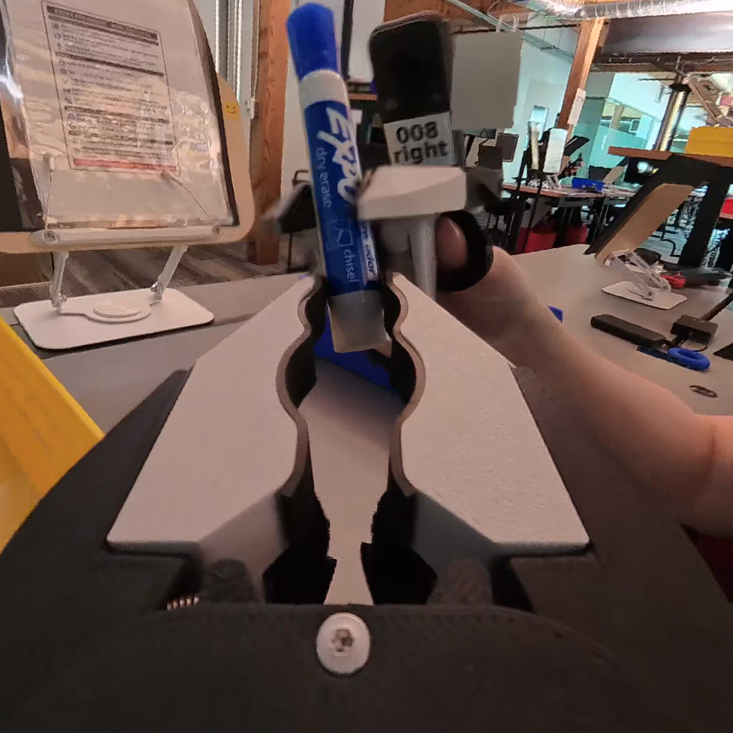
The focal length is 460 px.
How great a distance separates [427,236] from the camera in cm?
17.2

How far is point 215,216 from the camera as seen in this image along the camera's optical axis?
1.993 feet

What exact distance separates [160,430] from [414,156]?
23.7 cm

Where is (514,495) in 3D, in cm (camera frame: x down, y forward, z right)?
(1.9, 7.3, 2.2)

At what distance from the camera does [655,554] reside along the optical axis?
66 millimetres

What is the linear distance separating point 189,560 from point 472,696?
0.126ft

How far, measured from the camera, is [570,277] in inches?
54.70

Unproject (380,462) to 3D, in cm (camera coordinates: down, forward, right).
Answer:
(8.6, 44.6, 1.2)

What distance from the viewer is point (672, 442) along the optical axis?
14.45 inches

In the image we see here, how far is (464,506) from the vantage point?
0.071 meters

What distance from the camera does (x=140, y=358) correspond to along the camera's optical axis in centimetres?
55.1

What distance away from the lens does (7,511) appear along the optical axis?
0.335 metres

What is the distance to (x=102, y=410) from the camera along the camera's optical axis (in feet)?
1.489

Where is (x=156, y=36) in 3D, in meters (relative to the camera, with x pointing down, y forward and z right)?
(-0.413, 0.535, -0.263)

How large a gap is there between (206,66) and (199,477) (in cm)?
68.9
